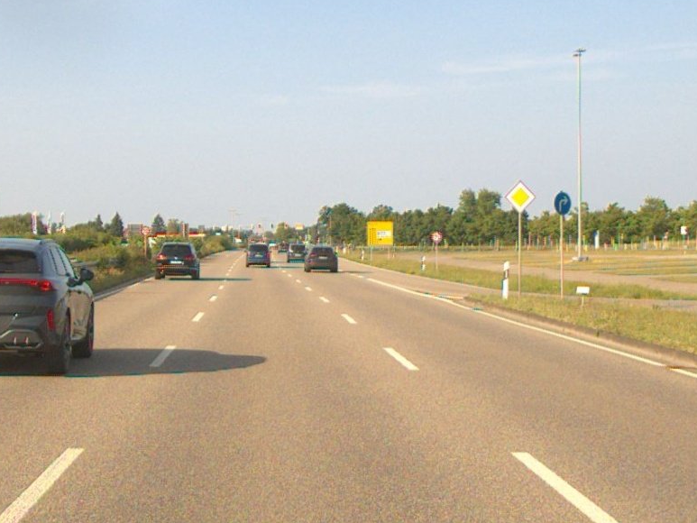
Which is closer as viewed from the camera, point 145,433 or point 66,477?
point 66,477

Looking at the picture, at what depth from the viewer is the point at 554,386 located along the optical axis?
54.7 ft

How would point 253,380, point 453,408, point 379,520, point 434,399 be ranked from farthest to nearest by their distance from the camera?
point 253,380 → point 434,399 → point 453,408 → point 379,520

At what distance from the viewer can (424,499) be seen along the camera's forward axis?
9.00 metres

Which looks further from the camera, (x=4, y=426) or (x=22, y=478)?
(x=4, y=426)

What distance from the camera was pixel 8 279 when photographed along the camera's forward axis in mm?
15788

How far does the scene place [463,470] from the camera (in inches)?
403

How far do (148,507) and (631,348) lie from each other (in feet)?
51.1

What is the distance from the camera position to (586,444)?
38.5 feet

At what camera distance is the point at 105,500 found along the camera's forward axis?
8.79 meters

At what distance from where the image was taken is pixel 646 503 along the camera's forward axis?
8.88 m

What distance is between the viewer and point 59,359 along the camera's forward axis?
16.8m

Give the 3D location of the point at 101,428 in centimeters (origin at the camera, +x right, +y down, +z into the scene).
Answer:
(-209, 134, 1223)

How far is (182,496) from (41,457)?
187cm

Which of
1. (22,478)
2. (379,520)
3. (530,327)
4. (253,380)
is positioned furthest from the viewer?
(530,327)

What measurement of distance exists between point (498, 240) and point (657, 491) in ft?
94.7

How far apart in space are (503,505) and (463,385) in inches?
308

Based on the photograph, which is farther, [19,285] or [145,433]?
[19,285]

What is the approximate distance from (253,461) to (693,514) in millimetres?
3222

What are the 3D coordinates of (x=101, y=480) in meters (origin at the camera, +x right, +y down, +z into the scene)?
(-1.63, 1.37, 9.54)

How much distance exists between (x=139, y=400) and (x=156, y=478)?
490 centimetres

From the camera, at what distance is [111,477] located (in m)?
9.74

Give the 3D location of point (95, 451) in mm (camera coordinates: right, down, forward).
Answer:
(-1916, 1364, 10934)
